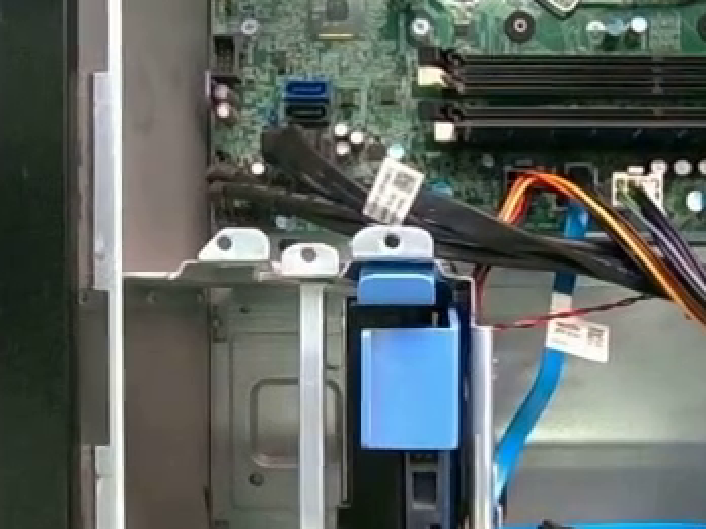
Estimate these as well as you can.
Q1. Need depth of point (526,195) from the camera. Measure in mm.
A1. Maybe 278 mm.

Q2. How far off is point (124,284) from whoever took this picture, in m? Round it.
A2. It's about 0.18 m away.

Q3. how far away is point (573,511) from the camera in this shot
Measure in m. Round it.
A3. I'd estimate 0.32 m.

